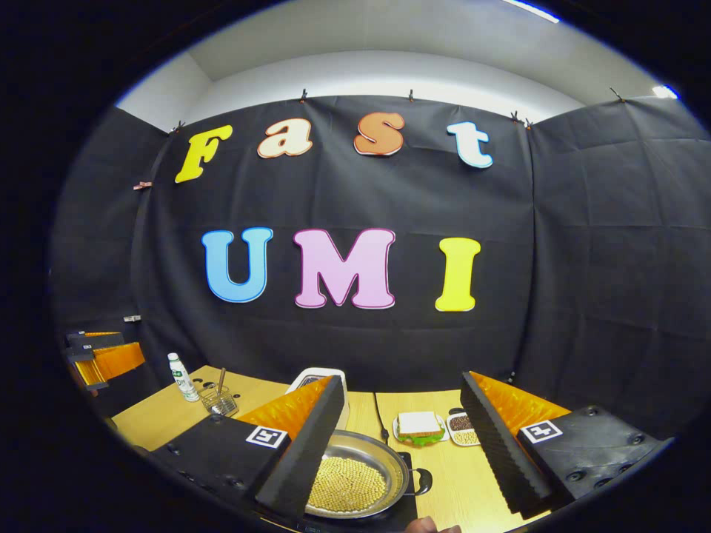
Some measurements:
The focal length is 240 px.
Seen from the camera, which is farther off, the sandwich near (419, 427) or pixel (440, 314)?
pixel (440, 314)
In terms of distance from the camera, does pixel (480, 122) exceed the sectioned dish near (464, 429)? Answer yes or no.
yes
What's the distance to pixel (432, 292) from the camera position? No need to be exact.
roughly 0.88 meters
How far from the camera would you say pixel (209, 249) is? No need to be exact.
roughly 0.87 meters
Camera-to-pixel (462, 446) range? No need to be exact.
roughly 0.39 meters
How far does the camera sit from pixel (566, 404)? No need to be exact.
roughly 0.55 meters
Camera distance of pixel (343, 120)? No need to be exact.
roughly 0.90 meters
